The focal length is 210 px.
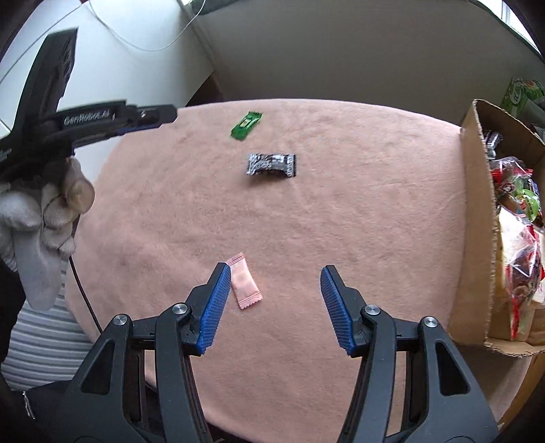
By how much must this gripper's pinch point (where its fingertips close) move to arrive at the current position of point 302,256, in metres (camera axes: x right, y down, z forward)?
(0.024, 0.000, 0.050)

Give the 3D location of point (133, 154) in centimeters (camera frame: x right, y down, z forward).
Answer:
(-27.2, -11.8, 32.7)

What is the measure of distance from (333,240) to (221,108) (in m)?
0.26

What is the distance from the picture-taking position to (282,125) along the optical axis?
0.810 ft

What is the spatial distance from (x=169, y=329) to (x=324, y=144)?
0.22 m

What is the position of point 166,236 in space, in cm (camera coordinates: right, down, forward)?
(-12.7, 2.5, 22.6)

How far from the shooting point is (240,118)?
274 millimetres

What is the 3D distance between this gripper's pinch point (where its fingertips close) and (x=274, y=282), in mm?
52

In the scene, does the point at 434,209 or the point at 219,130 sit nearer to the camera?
the point at 434,209

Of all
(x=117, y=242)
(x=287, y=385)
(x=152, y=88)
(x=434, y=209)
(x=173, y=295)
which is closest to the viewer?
(x=287, y=385)

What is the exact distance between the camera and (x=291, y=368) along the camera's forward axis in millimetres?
140

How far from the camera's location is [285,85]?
67.0cm

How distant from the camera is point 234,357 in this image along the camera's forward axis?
0.15 m

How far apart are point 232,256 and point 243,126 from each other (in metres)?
0.17

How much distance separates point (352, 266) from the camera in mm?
165

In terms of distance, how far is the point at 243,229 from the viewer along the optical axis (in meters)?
0.20

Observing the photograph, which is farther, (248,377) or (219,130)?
(219,130)

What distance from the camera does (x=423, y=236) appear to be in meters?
0.16

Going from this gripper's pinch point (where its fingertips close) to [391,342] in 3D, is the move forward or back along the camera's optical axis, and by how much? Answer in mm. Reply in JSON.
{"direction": "back", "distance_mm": 75}

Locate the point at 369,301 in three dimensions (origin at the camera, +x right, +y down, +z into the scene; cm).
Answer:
(7.8, 7.0, 14.9)

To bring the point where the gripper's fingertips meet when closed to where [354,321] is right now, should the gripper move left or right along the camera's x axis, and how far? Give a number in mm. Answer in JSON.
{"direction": "right", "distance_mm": 30}

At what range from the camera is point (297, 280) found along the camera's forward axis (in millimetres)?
173

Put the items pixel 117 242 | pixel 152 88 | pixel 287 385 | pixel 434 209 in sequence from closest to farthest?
pixel 287 385 < pixel 434 209 < pixel 117 242 < pixel 152 88

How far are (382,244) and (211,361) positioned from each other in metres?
0.19

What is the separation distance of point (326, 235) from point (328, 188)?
48 millimetres

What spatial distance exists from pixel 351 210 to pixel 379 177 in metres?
0.05

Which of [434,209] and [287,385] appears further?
[434,209]
